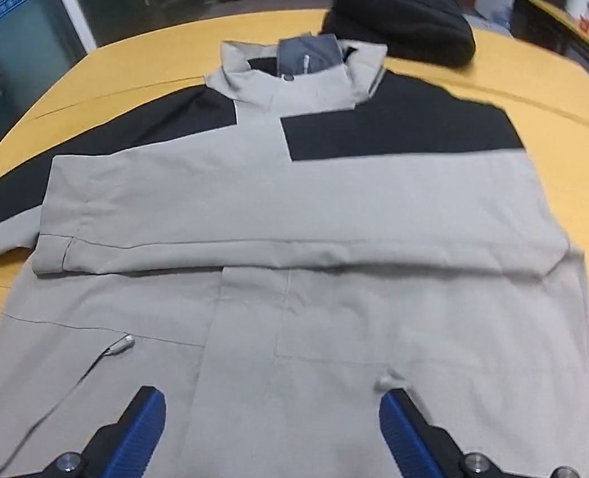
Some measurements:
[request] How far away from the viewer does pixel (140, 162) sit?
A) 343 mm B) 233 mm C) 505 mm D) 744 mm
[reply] A)
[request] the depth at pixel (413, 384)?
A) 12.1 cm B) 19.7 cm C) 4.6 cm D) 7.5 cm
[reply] B)
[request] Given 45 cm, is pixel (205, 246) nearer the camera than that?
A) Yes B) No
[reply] A)
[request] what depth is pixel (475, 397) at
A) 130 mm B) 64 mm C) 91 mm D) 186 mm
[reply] D)
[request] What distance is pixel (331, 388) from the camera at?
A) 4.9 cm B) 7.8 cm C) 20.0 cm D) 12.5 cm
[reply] C)
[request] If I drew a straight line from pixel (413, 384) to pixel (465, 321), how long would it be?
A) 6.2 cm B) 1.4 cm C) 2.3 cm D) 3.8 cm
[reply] A)
